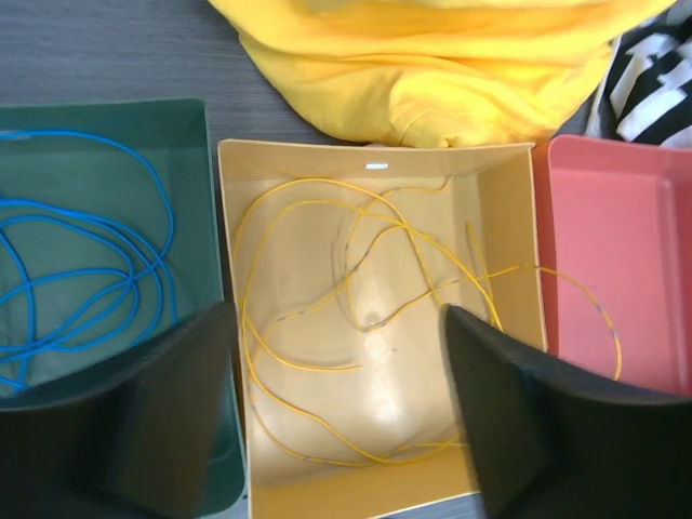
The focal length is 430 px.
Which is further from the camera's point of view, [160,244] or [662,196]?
[662,196]

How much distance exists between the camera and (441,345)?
295 mm

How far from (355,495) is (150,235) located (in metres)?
0.19

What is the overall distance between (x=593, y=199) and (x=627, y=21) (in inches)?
5.20

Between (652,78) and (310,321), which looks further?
(652,78)

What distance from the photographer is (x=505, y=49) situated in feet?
0.81

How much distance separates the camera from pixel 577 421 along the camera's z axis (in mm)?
63

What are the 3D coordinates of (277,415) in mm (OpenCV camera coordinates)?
(-43, 95, 262)

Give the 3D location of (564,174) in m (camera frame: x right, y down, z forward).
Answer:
(0.172, -0.069, 0.333)

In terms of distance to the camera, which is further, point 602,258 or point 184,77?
point 602,258

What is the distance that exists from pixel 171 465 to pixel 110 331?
17.5 centimetres

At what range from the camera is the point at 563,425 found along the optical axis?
0.07 m

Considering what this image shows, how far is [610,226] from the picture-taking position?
34.4cm

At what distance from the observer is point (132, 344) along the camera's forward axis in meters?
0.24

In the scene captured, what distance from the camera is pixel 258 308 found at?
10.37 inches

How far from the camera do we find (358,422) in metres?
0.28

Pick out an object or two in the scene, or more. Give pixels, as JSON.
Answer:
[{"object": "thin yellow cable", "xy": [316, 369]}, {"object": "blue cable", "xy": [107, 270]}]

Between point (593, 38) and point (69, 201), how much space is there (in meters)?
0.32
